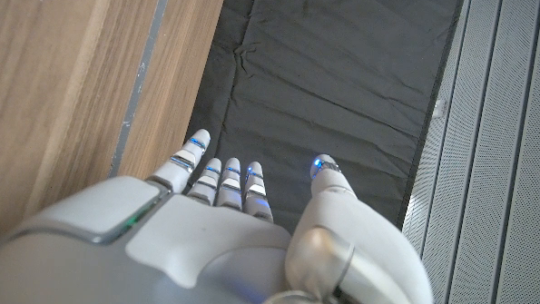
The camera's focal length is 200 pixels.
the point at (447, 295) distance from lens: 43.5 inches
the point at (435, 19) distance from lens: 31.7 inches
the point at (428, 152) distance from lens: 58.2 inches
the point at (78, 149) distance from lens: 6.4 inches
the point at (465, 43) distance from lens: 55.6 inches
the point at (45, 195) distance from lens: 5.6 inches
